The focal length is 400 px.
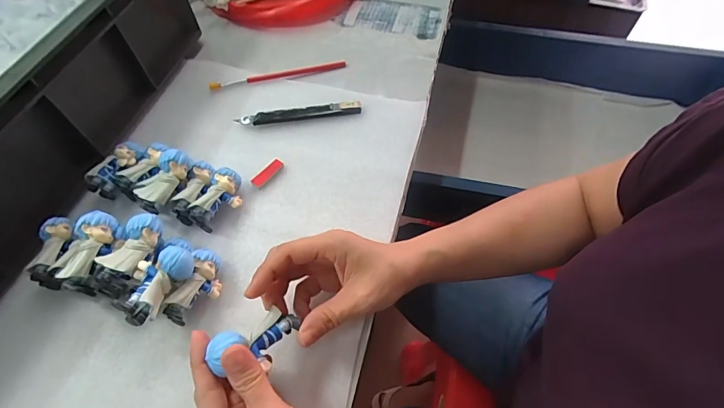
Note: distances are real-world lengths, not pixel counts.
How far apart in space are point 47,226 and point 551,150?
32.24 inches

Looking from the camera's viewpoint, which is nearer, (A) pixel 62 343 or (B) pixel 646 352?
(B) pixel 646 352

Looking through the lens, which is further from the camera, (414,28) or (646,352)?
(414,28)

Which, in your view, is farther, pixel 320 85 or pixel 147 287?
pixel 320 85

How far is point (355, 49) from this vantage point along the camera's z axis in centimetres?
52.1

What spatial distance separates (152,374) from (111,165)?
0.206 metres

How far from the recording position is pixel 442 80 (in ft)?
2.855

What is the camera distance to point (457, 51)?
33.81 inches

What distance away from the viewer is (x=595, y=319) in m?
0.243

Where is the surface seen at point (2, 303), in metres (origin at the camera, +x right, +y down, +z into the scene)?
(-0.310, 0.086, 0.343)

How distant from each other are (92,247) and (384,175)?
0.862 feet

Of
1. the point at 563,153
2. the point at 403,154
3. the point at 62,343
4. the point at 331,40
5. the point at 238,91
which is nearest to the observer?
the point at 62,343

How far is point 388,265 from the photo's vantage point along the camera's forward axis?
0.985 ft

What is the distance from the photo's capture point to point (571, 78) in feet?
2.821

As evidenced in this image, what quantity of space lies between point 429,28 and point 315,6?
0.165m

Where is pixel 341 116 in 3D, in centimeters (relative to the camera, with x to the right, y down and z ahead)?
(-2.4, -10.1, 45.7)

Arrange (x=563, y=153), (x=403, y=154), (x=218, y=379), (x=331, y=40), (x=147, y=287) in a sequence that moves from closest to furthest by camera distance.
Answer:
(x=218, y=379) → (x=147, y=287) → (x=403, y=154) → (x=331, y=40) → (x=563, y=153)

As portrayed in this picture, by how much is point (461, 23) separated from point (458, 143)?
9.84 inches

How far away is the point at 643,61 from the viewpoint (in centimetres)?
81.5

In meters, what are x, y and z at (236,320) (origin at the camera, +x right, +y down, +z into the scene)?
(-0.105, 0.097, 0.332)

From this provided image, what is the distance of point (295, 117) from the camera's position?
0.451 meters

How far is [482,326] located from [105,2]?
558 millimetres

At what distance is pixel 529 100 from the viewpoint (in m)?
0.855
